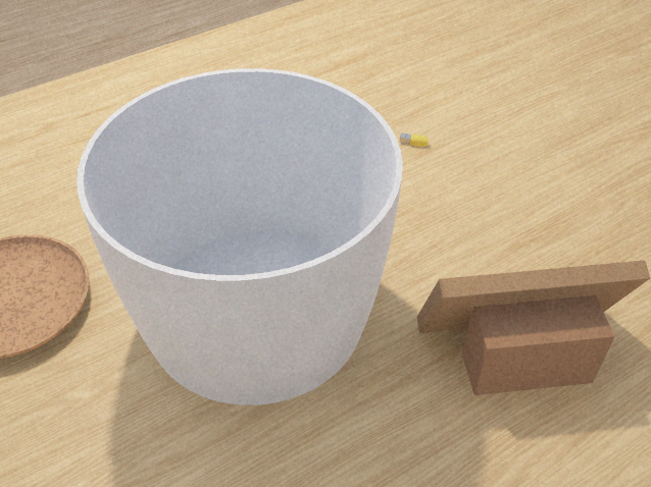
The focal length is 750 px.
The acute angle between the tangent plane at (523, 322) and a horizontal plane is 0 deg.
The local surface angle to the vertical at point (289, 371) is 9 deg.
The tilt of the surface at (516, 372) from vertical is 0 deg.
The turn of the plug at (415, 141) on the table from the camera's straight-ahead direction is 76 deg.
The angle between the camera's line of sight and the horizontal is 46 deg.
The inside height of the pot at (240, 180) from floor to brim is 16.5 cm.
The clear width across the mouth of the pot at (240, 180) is 21.6 cm.
